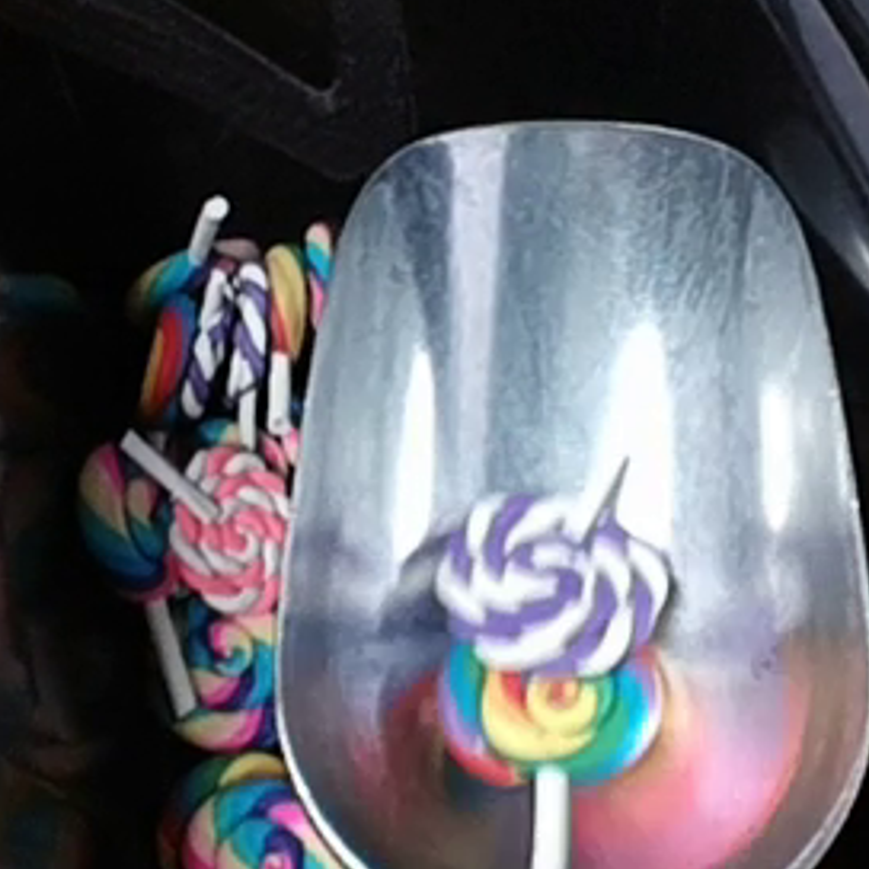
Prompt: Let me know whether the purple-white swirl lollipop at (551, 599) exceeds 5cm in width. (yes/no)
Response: No

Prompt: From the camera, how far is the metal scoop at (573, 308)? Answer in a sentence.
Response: The photo places the metal scoop at (573, 308) at a depth of 13.0cm.

